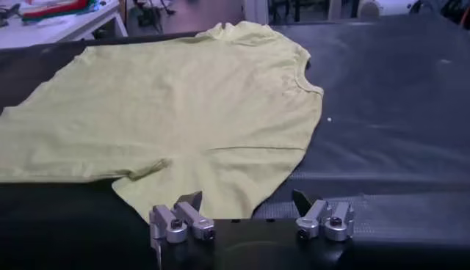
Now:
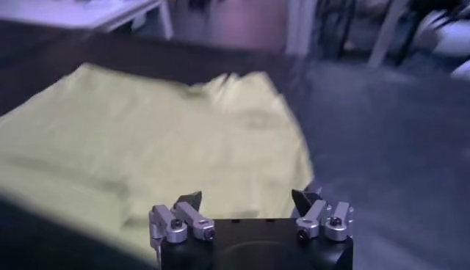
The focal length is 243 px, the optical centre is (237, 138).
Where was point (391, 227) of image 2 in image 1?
[415, 156]
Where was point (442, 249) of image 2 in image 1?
out of view
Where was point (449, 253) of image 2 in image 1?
out of view
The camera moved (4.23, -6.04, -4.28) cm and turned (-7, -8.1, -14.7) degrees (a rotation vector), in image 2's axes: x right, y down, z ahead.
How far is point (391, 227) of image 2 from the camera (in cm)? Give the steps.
Match in image 1: (415, 156)
Lens distortion: small
With the camera's turn undone = (415, 156) rotated by (7, 8.1, 14.7) degrees = (463, 181)
Shift in x = 463 - 391 = 72 px
Pixels from centre = 463 - 237 = 226 px
Depth = (focal length * move right - pixels from centre * move ahead) / shift = (243 * 4.23 - 226 * (-4.28)) / 72 = (1027.89 - (-967.28)) / 72 = 1995.17 / 72 = 27.7 cm
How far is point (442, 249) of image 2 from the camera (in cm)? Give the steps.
Match in image 1: out of view, so can't triangulate
Depth ≈ 25.7 cm
